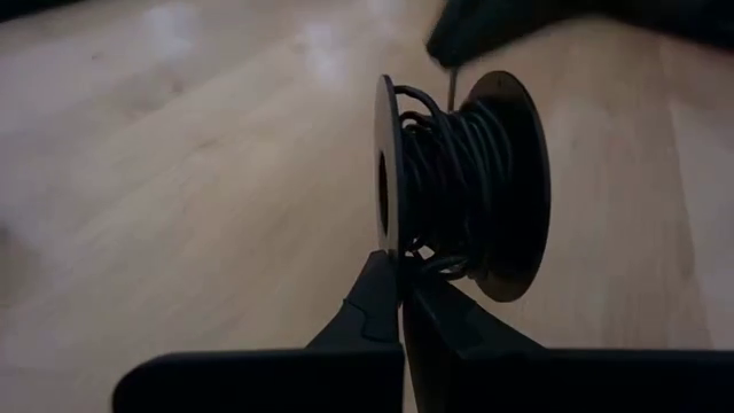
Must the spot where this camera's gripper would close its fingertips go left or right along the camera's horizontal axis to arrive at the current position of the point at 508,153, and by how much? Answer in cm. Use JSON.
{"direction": "right", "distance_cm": 3.0}

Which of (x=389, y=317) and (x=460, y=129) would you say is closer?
(x=389, y=317)

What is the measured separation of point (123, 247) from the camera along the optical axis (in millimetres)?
159

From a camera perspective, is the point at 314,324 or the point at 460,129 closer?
the point at 460,129

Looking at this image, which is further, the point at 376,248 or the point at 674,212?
the point at 674,212

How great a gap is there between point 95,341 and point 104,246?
4.4cm

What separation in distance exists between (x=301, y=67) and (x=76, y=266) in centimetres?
19.8

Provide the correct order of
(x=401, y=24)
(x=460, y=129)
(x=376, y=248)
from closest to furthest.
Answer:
(x=460, y=129) → (x=376, y=248) → (x=401, y=24)

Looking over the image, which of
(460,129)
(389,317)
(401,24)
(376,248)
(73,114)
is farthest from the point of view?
(401,24)

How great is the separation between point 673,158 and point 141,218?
1.084ft

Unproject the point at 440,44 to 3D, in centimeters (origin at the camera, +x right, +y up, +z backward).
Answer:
(2.6, 6.0, -13.4)

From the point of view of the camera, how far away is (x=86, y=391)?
4.75 inches

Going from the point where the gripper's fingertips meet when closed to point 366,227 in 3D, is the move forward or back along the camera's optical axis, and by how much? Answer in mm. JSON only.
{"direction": "forward", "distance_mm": 73}

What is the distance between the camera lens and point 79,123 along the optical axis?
0.209 meters

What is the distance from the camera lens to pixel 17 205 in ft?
0.547

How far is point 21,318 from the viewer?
134 mm

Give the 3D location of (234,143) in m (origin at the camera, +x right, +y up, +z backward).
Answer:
(-0.077, 0.038, -0.213)

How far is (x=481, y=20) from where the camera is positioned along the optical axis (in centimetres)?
12.8

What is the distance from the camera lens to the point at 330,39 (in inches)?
12.60

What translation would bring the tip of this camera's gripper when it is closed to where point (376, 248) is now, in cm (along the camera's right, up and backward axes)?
(-0.7, 0.1, -6.5)

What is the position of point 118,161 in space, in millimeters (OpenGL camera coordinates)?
(-132, 26, -193)

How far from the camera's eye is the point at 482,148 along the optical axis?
107mm

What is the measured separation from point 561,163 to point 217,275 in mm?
212

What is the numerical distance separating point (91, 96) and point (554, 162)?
293mm

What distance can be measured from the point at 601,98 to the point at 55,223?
0.374 metres

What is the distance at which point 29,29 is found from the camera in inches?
10.70

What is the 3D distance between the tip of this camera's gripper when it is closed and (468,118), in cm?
5.1
